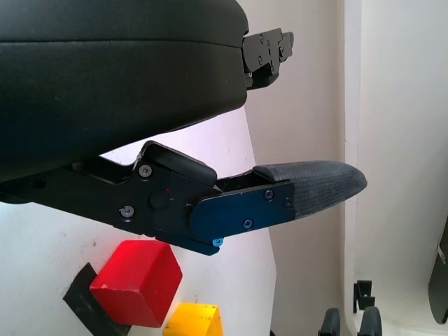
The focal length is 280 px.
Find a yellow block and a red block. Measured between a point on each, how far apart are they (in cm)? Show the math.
Yellow block: at (193, 318), depth: about 27.6 cm
Red block: at (134, 288), depth: about 17.6 cm
Offset in the image plane: about 8.1 cm
Depth offset = 27.6 - 17.6 = 10.0 cm
Straight-line distance = sqrt(offset in the image plane^2 + depth offset^2) = sqrt(8.1^2 + 10.0^2) = 12.9 cm
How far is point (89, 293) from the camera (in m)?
0.192
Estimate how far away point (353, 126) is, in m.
0.419
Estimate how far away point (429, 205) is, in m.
0.572
